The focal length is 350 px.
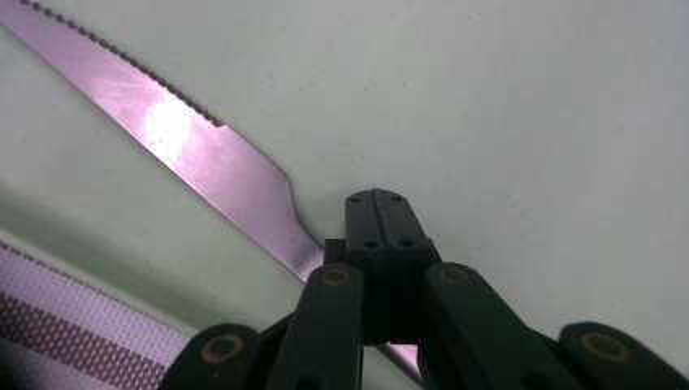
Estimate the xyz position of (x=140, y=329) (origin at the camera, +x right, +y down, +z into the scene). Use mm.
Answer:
(-61, 41, 105)

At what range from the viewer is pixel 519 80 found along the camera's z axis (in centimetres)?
12.3

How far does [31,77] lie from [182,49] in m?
0.044

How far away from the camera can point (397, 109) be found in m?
0.117

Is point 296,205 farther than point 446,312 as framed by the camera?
Yes

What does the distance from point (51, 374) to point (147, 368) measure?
0.085 ft

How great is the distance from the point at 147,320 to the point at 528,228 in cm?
12.8

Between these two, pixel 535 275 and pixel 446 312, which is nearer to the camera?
pixel 446 312

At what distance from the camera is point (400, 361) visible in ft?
0.312

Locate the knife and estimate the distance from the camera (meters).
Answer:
[202,153], 0.109 meters

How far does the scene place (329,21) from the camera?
0.115 meters

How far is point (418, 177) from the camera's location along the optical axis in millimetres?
118

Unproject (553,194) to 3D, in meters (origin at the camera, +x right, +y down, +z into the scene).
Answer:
(0.074, 0.000, 0.124)

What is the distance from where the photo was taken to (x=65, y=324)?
102mm

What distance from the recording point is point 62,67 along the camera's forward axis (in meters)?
0.105

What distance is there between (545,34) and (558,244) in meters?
0.075

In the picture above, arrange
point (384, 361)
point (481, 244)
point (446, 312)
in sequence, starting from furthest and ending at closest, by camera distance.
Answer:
1. point (481, 244)
2. point (384, 361)
3. point (446, 312)

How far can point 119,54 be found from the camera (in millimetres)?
107
